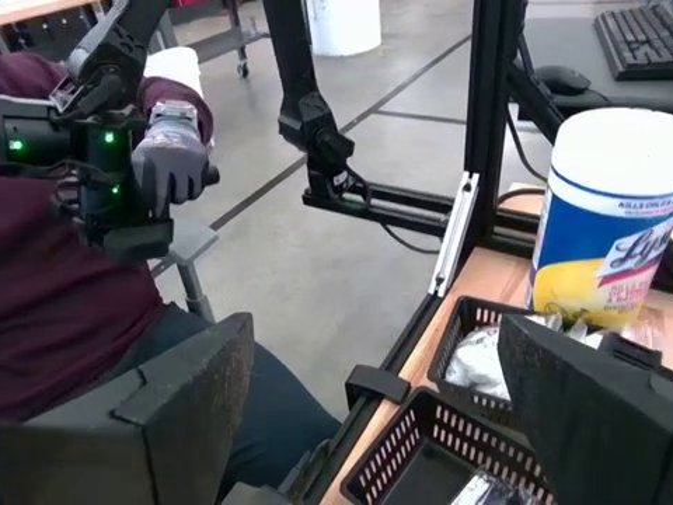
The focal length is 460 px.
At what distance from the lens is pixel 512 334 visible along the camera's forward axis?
0.100 m

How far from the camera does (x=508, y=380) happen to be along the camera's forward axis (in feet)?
0.333

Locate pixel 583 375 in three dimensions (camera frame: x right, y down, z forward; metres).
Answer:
(0.041, 0.020, 0.075)

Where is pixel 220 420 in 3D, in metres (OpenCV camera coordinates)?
(-0.022, 0.032, 0.085)

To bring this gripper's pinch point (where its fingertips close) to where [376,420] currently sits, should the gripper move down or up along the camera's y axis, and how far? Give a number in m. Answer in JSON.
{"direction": "down", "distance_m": 0.136}

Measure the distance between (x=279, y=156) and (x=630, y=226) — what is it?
261.7 cm

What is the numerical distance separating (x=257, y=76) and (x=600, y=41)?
3.652 m

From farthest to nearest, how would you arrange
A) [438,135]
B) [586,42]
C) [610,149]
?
1. [438,135]
2. [586,42]
3. [610,149]

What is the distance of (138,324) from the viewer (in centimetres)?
72.2

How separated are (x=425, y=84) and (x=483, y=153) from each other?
128.47 inches

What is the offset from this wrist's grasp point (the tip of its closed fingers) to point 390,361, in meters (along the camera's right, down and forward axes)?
(0.047, 0.095, 0.368)

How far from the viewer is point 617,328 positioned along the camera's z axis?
1.420 ft

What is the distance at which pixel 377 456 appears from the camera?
35.9 centimetres

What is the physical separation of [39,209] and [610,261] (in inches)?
27.83

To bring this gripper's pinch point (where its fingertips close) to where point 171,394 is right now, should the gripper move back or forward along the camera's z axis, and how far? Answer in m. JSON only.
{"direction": "back", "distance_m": 0.043}

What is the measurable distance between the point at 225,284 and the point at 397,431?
1.642 metres

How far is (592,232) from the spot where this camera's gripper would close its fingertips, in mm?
339

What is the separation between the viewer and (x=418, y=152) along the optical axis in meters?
2.681

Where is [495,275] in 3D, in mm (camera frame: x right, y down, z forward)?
(195, 28, 558)

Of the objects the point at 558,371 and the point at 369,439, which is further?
the point at 369,439

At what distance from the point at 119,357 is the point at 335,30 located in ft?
13.587

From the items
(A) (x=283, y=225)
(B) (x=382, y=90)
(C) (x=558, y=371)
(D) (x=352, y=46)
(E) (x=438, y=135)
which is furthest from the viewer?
(D) (x=352, y=46)

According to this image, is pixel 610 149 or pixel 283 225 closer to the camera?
pixel 610 149

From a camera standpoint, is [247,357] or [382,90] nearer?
[247,357]

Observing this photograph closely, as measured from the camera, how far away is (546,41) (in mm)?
1038

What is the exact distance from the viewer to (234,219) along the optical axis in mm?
2324

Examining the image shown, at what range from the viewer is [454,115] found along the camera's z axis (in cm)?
300.8
